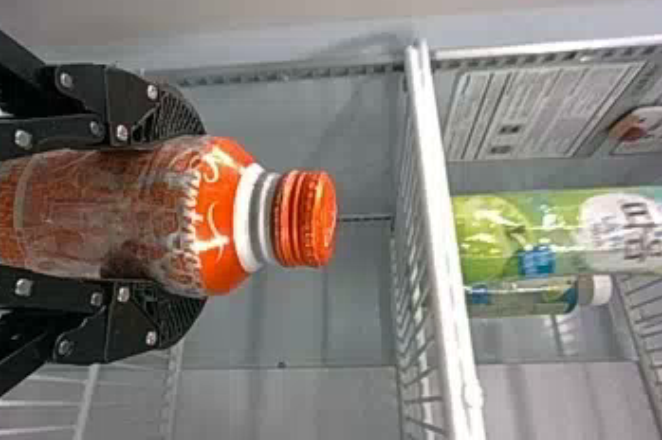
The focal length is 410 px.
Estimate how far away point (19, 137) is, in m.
0.10
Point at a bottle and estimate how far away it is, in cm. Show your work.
Pixel: (173, 215)
Edges: (164, 145), (164, 285)
Span in pixels = 285 - 145 = 140 px
Real span ~ 5.0 cm
Depth = focal length * real span / span in pixels = 410 * 5.0 / 140 = 14.6 cm
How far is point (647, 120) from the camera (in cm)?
36.7
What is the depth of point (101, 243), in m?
0.15
